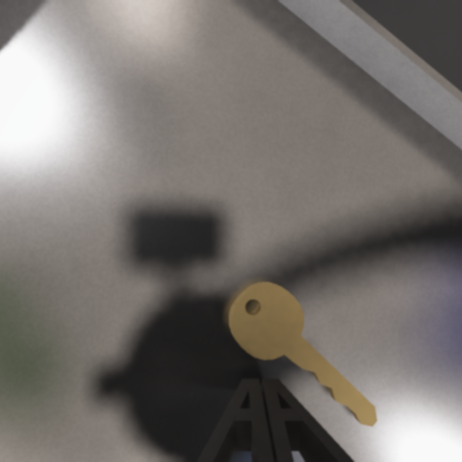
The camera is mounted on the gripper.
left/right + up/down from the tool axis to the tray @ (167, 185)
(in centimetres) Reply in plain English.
2.3 centimeters left and 4.8 centimeters up to line up with the tray @ (167, 185).
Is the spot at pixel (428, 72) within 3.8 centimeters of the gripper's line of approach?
No
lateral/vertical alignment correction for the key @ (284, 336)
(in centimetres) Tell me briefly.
Just 0.6 centimeters right and 1.2 centimeters up.
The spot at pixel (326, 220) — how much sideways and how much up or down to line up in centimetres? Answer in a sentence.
Move the gripper 1.9 centimeters right and 3.8 centimeters up.
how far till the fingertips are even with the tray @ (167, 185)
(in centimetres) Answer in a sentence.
I'd say 1.8 centimeters.
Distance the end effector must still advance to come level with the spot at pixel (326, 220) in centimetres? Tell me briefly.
Roughly 2.0 centimeters ahead of the tips.
